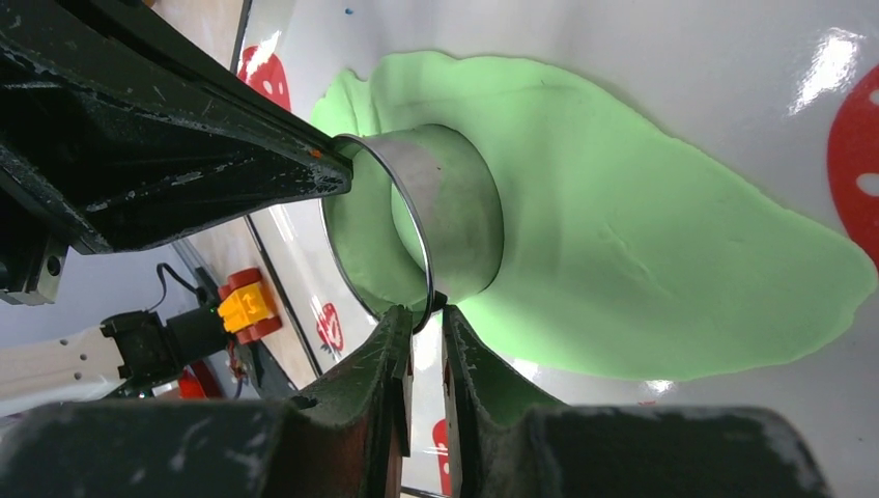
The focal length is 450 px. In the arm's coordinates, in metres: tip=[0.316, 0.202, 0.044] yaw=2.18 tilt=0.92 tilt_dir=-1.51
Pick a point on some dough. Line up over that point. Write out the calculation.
Dough: pixel (670, 279)
Going straight down, the gripper lands at: (486, 285)
Error right in the image ≈ 0.061 m
Error up in the image ≈ 0.028 m
Image right, in the arm's axes = (cos(yaw), sin(yaw)) = (cos(2.18), sin(2.18)) = (-0.572, 0.820)
Image up, in the arm's axes = (-sin(yaw), cos(yaw)) = (-0.820, -0.572)
Move = error right × image right + error up × image up = 0.061 × (-0.572, 0.820) + 0.028 × (-0.820, -0.572) = (-0.058, 0.034) m
Goal = tip + move = (0.316, 0.202) + (-0.058, 0.034) = (0.258, 0.236) m
Distance to move = √((-0.058)² + 0.034²) = 0.067 m
Lined up before the move (within 0.02 m)? 0.067 ≥ 0.02, so no
